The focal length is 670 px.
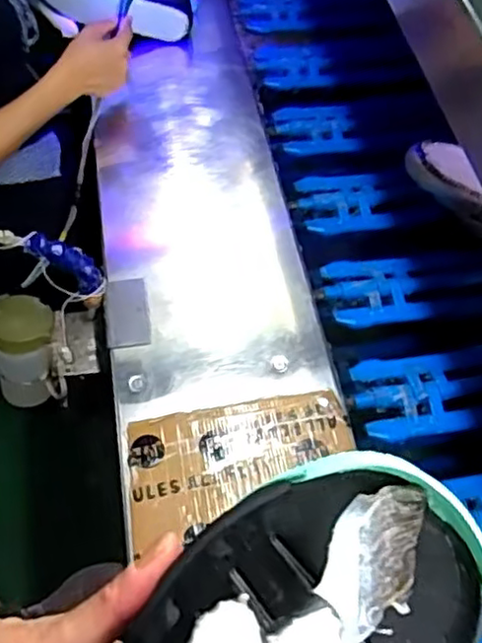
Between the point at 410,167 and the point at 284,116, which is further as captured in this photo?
the point at 284,116

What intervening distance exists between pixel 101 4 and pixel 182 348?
1.737ft

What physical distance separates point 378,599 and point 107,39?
79.4cm

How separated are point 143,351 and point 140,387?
0.128 ft

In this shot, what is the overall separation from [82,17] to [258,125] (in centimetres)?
30.9

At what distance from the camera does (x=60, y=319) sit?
0.807 metres

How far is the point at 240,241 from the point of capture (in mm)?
818

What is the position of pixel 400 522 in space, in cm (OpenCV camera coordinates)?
(5.2, 6.5, 23.2)

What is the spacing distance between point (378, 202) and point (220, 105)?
26.4 centimetres

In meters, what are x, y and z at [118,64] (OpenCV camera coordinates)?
(-0.162, -0.338, 0.841)

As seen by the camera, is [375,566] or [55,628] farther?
[55,628]

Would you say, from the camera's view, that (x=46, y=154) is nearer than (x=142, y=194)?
No

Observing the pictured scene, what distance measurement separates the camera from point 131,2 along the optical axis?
2.946ft

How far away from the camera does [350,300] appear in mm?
828

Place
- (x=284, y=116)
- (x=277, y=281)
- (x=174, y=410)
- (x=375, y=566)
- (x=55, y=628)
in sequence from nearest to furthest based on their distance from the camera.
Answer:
(x=375, y=566) → (x=55, y=628) → (x=174, y=410) → (x=277, y=281) → (x=284, y=116)

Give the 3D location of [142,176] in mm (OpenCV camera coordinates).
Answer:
(-133, -196, 873)

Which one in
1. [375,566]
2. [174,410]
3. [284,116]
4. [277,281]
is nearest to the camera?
[375,566]

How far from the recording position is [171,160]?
0.880 metres

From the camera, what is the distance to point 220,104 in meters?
0.931

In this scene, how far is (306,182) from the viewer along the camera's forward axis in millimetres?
913

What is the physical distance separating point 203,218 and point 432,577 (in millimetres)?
653

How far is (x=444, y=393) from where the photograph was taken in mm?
784

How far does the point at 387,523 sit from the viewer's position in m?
0.230
